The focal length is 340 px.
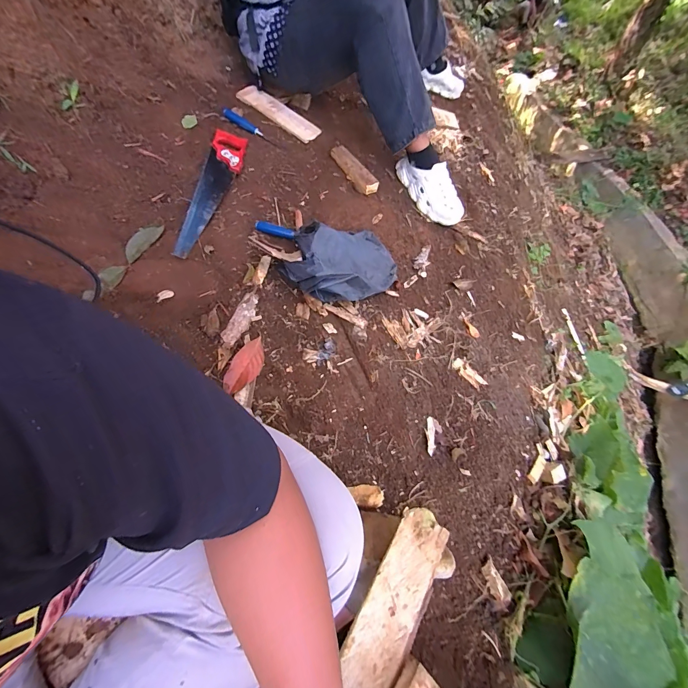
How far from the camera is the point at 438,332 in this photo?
798 mm

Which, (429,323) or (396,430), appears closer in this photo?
(396,430)

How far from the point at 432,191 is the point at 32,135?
97.3cm

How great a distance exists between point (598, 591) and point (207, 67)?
5.381ft

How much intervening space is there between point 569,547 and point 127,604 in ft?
2.643

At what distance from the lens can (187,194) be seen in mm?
854

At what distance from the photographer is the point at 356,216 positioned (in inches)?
37.44

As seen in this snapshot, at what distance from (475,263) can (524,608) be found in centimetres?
82.6

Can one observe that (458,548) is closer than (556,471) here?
Yes

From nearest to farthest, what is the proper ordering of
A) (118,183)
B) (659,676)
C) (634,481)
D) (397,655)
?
1. (397,655)
2. (659,676)
3. (118,183)
4. (634,481)

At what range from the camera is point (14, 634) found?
199 mm

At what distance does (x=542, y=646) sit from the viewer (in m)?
0.613

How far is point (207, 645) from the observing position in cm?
32.6

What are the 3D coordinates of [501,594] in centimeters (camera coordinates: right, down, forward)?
(28.6, 45.5, 61.1)

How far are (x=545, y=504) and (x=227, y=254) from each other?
3.096 ft

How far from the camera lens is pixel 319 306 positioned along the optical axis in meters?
0.760

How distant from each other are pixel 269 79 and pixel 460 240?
2.502ft

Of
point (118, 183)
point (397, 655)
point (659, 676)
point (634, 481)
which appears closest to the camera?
point (397, 655)

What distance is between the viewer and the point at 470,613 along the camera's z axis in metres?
0.568

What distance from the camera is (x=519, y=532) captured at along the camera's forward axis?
69.7cm

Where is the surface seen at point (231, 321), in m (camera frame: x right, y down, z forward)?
(-0.237, -0.048, 0.710)

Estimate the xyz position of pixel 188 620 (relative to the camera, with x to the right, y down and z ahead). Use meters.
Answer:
(-0.154, 0.274, 0.333)

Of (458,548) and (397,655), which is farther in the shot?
(458,548)
